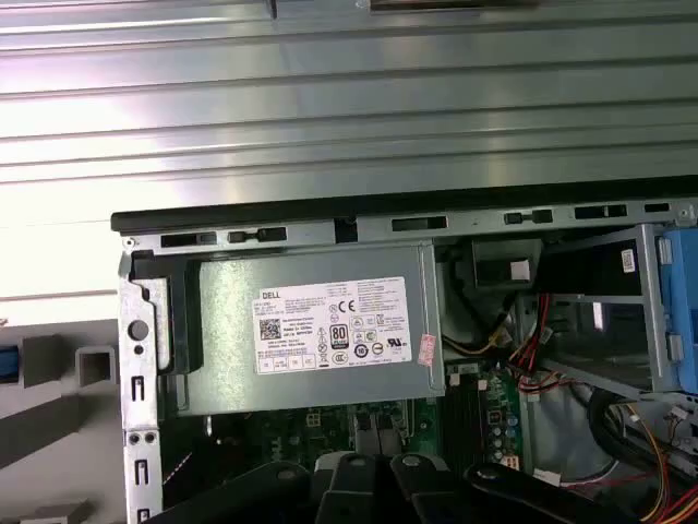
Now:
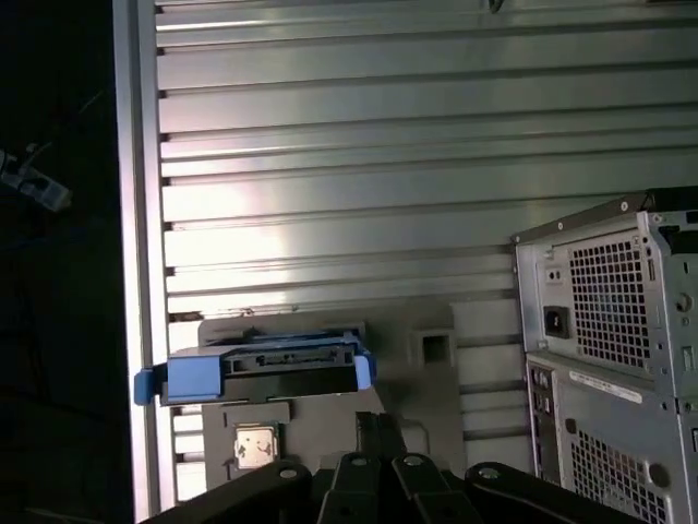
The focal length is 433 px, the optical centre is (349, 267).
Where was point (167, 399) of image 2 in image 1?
out of view
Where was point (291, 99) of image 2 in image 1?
out of view
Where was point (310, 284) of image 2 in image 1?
[9, 297]
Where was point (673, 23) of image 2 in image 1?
[394, 33]
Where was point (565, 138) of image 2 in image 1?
[277, 148]
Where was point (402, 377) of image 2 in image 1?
[94, 391]
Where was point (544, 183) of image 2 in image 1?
[253, 195]
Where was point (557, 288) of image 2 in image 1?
hidden
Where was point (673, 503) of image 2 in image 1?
out of view
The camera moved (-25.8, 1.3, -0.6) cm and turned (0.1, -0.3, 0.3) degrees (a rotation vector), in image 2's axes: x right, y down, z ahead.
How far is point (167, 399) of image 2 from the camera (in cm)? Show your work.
Same point in image 1: out of view, so can't triangulate
Depth: about 21.3 cm
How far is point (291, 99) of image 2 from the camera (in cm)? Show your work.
Same point in image 1: out of view, so can't triangulate
Depth: about 38.5 cm
